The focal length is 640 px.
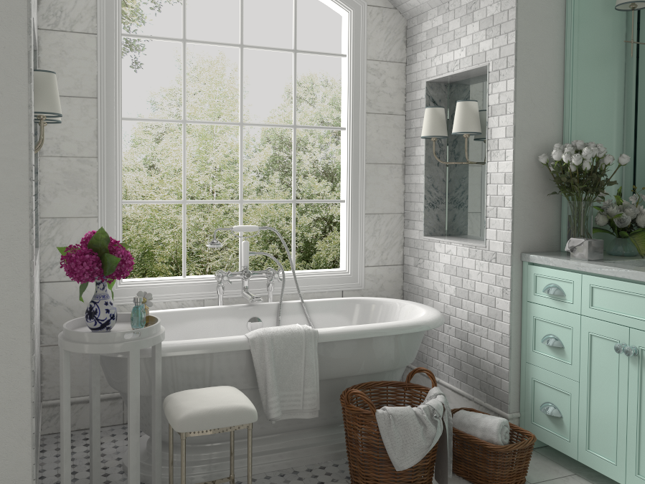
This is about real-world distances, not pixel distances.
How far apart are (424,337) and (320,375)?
1.31m

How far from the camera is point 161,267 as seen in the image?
9.12m

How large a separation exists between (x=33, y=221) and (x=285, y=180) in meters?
7.15

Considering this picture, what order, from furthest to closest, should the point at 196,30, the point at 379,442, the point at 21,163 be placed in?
the point at 196,30, the point at 379,442, the point at 21,163

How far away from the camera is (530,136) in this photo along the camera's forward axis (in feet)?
11.9

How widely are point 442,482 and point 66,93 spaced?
3015 millimetres

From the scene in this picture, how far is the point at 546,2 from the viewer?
11.8ft

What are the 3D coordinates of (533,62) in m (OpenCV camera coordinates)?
(1.21, -1.03, 3.60)

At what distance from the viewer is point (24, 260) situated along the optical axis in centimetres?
266

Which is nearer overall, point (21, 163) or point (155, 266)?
point (21, 163)

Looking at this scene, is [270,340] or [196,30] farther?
[196,30]

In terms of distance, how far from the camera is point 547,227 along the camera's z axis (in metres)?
3.74

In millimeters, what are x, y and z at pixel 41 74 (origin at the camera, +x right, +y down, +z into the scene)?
(-1306, -781, 2920)

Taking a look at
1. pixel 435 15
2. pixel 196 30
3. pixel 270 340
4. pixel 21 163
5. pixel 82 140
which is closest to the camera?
pixel 21 163

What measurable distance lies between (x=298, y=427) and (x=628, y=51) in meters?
2.93

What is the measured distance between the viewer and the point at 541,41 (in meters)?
3.61

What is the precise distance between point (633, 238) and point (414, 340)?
1.32 meters

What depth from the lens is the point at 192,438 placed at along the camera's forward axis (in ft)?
10.9

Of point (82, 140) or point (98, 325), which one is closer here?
point (98, 325)

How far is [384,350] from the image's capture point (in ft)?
11.7

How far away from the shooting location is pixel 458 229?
14.5 feet

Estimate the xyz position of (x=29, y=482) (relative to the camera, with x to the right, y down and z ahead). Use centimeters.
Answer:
(-124, 102, 275)

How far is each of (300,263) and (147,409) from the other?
6.73m
